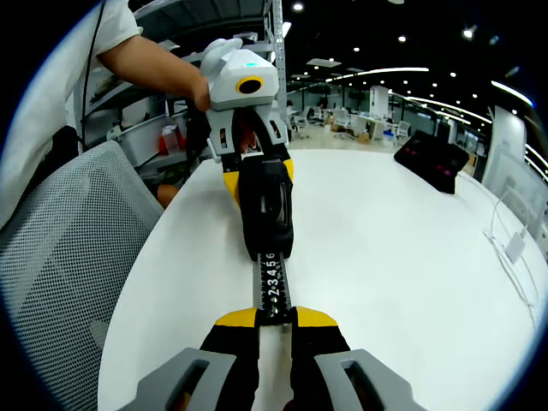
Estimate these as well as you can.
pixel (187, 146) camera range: 96.3 cm
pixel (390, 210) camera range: 23.2 cm
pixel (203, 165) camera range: 45.7 cm
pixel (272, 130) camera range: 20.7 cm
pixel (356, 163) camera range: 40.6 cm
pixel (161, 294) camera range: 13.7 cm
